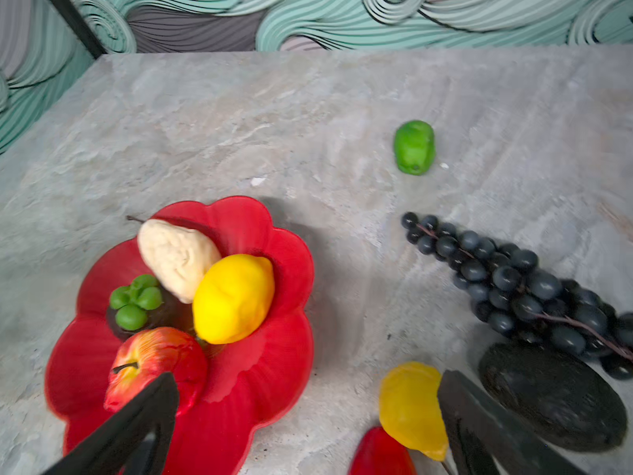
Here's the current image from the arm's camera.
- To line up the gripper with the yellow lemon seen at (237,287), which way, right or left, should the yellow lemon be moved in the camera's view?
- right
- Turning the picture 90 degrees clockwise into portrait, which half would hold the red apple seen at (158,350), the bottom or top?
- top
- Would cropping away the left half of this picture keep the red apple in view?
- no
